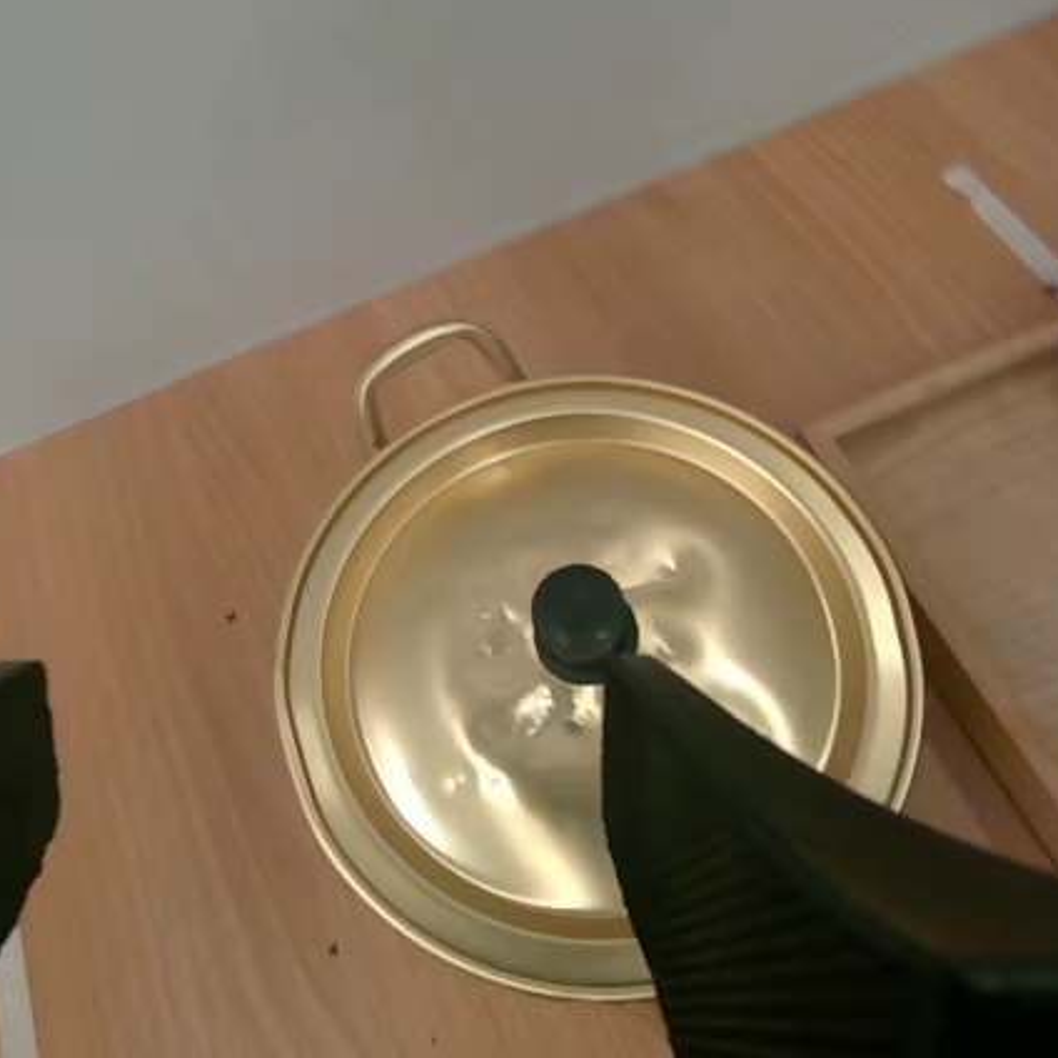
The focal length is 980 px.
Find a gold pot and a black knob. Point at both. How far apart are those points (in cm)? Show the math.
Gold pot: pixel (442, 757), depth ≈ 25.2 cm
Black knob: pixel (587, 622), depth ≈ 23.6 cm
Offset in the image plane ≈ 5.2 cm
Depth offset = 25.2 - 23.6 = 1.6 cm
Straight-line distance = sqrt(offset in the image plane^2 + depth offset^2) = sqrt(5.2^2 + 1.6^2) = 5.4 cm
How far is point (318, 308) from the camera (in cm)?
41.6
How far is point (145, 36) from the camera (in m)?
0.289
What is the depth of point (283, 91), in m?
0.323
